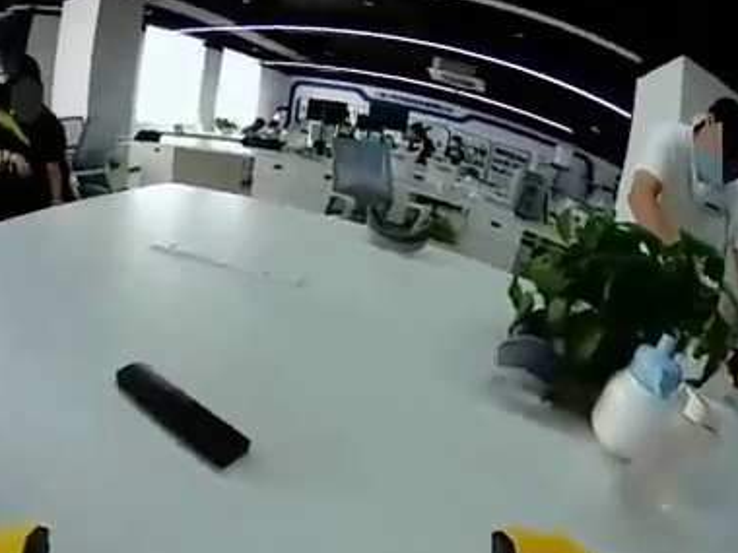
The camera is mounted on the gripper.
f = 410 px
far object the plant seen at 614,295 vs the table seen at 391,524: The plant.
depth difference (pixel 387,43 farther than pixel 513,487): 478.9 centimeters.
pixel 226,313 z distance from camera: 51.6 centimeters.
